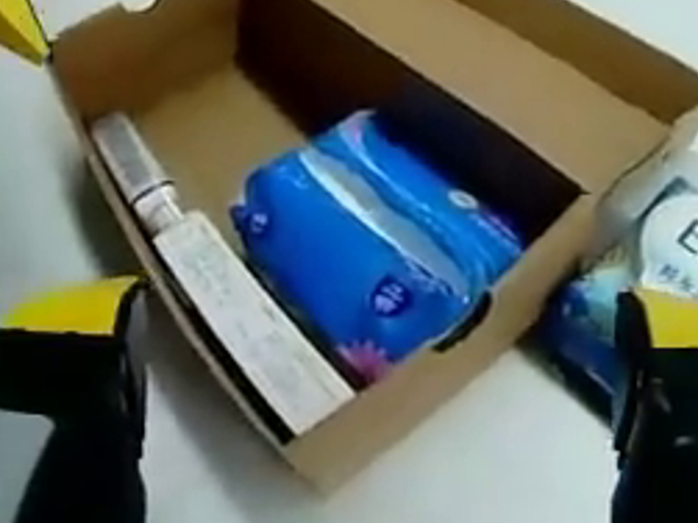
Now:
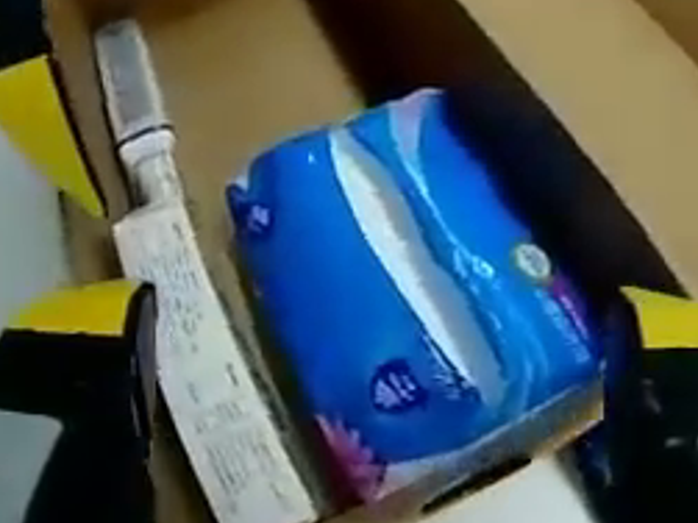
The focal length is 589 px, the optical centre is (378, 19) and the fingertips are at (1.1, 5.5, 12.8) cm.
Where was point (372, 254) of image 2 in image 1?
[353, 217]
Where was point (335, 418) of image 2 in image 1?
[350, 338]
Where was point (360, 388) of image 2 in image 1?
[363, 307]
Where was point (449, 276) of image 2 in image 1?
[409, 220]
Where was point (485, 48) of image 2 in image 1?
[402, 72]
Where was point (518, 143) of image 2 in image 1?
[435, 127]
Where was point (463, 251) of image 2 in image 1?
[415, 202]
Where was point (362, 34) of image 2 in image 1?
[300, 90]
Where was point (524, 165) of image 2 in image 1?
[442, 142]
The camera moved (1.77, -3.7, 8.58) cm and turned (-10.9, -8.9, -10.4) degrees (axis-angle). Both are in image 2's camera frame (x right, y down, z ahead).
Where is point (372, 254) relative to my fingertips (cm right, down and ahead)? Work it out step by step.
In image 1: (353, 217)
Lens distortion: small
Without the rotation = (353, 217) rotated by (10.9, 8.9, 10.4) degrees = (420, 100)
Disparity in y = 100 - 254 = -154 px
Pixels from centre = 100 - 19 = 81 px
Depth = (focal length · move down - pixels from centre · move ahead) / disparity = (589 · (-3.7) - 81 · 8.58) / (-154) = (-2179.3 - 694.98) / (-154) = -2874.28 / (-154) = 18.7 cm
Right of the camera ≈ -0.2 cm
Down from the camera ≈ 7.9 cm
From the fingertips = (right, down, depth) - fingertips = (-0.2, 7.9, 18.7) - (1.1, 5.5, 12.8) = (-1.3, 2.4, 5.9) cm
Would closing now pinch that exact spot? no
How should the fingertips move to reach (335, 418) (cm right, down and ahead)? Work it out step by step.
In image 1: (350, 338)
Lens distortion: too large to triangulate
Estimated depth ≈ 15.3 cm
Right of the camera ≈ -1.3 cm
Down from the camera ≈ 12.5 cm
From the fingertips = (right, down, depth) - fingertips = (-1.3, 12.5, 15.3) - (1.1, 5.5, 12.8) = (-2.4, 7.0, 2.5) cm
Would closing now pinch that exact spot? no
